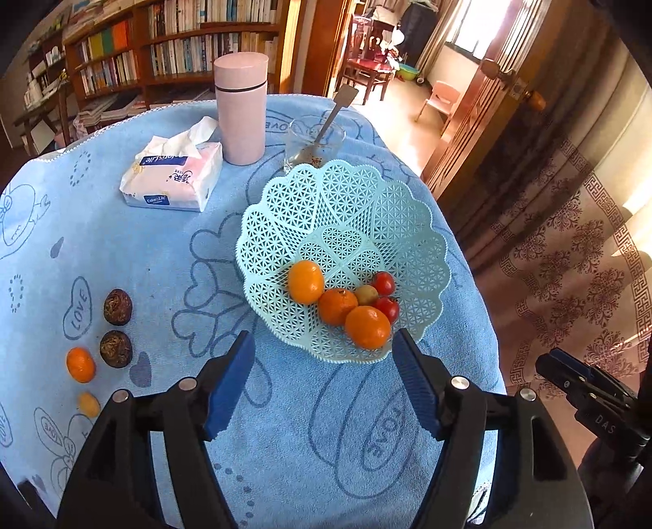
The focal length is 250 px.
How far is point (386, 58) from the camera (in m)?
2.08
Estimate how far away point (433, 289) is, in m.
0.25
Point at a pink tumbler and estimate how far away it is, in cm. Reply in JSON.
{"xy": [241, 74], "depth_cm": 19.9}
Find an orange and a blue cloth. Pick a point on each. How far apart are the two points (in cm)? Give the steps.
Orange: at (367, 326), depth ≈ 21.0 cm
Blue cloth: at (322, 445), depth ≈ 19.8 cm
Offset in the image plane ≈ 12.7 cm
Depth offset = 21.0 - 19.8 = 1.2 cm
Distance = √(offset in the image plane² + depth offset²) = √(12.7² + 1.2²) = 12.8 cm
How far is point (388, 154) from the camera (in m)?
0.38
